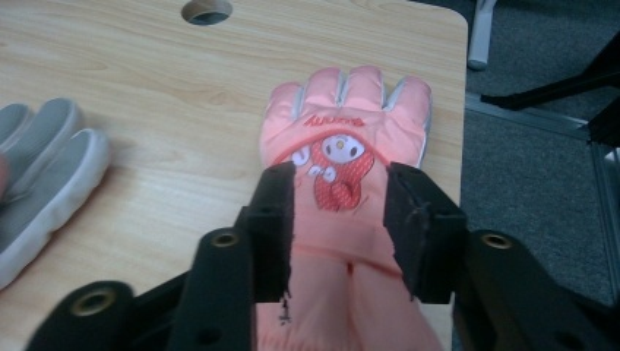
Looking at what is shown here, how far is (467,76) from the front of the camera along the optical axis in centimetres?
114.6

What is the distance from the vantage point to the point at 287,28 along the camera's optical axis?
299 mm

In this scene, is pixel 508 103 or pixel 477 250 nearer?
pixel 477 250

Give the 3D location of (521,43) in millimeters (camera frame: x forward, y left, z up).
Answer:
(1262, -848, 528)

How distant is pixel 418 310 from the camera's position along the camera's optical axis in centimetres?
12.6

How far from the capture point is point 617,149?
3.238 feet

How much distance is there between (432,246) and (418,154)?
4.37 inches

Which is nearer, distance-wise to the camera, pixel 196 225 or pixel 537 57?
pixel 196 225

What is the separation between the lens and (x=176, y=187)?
0.675 feet

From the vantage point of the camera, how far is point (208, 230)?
7.53 inches

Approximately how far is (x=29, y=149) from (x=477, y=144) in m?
1.063

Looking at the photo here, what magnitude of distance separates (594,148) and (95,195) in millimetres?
1313

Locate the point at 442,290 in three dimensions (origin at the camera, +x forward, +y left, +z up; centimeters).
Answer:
(7.8, -3.3, -2.8)

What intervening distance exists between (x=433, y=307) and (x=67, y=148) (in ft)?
0.742

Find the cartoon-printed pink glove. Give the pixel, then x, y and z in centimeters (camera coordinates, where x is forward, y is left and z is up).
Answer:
(344,157), at (16.6, -1.8, 0.9)

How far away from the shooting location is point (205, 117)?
238 mm

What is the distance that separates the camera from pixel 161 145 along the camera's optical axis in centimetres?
22.3

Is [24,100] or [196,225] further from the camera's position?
[24,100]
